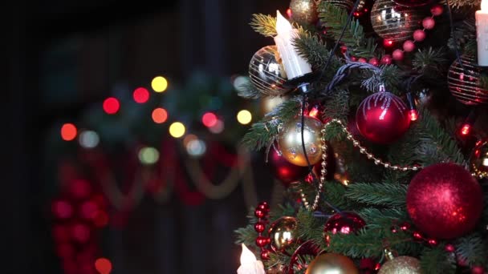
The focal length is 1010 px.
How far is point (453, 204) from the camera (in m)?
1.003
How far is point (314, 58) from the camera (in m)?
1.159
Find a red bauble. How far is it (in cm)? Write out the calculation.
Pixel: (445, 201)
Edge pixels: (412, 179), (477, 221)
Apparent size = √((477 − 412)² + (221 − 179)²) = 77 px
Real size ≈ 7.7 cm
Distance = focal length × real size / apparent size = 1010 × 7.7 / 77 = 101.0 cm
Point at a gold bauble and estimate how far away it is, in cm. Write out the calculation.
Pixel: (295, 141)
Edge pixels: (298, 165), (305, 116)
Apparent size = √((305 − 298)² + (165 − 116)²) = 49 px
Real size ≈ 5.8 cm
Distance = focal length × real size / apparent size = 1010 × 5.8 / 49 = 119.6 cm
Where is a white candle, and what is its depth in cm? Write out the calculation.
Pixel: (289, 49)
Edge pixels: (277, 10), (298, 76)
Apparent size = √((298 − 277)² + (76 − 10)²) = 69 px
Real size ≈ 8.0 cm
Distance = focal length × real size / apparent size = 1010 × 8.0 / 69 = 117.1 cm
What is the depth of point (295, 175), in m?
1.281
